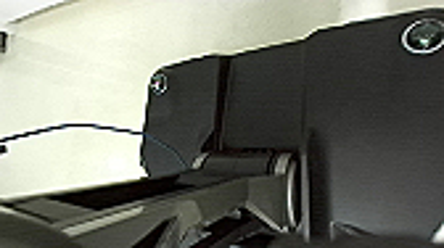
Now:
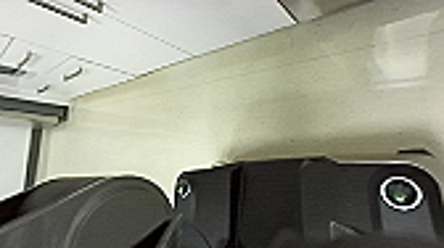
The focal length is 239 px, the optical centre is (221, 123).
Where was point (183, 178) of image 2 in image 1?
[161, 72]
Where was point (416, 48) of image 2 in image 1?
out of view
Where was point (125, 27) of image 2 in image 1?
out of view
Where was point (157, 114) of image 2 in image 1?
[121, 34]
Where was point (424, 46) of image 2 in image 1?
out of view
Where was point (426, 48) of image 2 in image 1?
out of view
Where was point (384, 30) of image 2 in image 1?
out of view
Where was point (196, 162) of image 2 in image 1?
hidden
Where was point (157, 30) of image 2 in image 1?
out of view
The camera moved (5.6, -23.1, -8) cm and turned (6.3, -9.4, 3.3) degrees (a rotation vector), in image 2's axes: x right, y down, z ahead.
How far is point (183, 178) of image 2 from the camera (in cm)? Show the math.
Same point in image 1: (161, 72)
Lens distortion: small
Corrected for the turn = (161, 72) rotated by (-6.3, 9.4, -3.3) degrees = (200, 102)
Parallax in y = 102 - 178 = -76 px
Pixels from centre = 102 - 123 = -21 px
Depth = (focal length × move down - pixels from centre × move ahead) / parallax = (239 × (-23.1) - (-21) × (-8)) / (-76) = (-5520.9 - 168) / (-76) = -5688.9 / (-76) = 74.9 cm
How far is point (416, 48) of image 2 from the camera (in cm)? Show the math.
Same point in image 1: out of view, so can't triangulate
Estimated depth ≈ 64.9 cm
